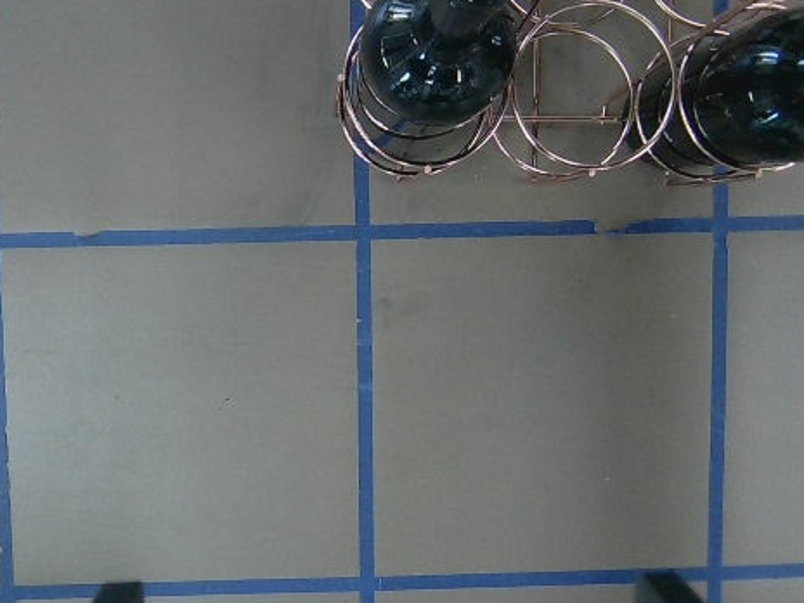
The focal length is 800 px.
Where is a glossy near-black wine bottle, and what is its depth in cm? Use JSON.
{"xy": [777, 92], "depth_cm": 35.9}
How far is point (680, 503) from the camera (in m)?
0.543
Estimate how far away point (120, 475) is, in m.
0.538
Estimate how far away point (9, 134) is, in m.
0.521
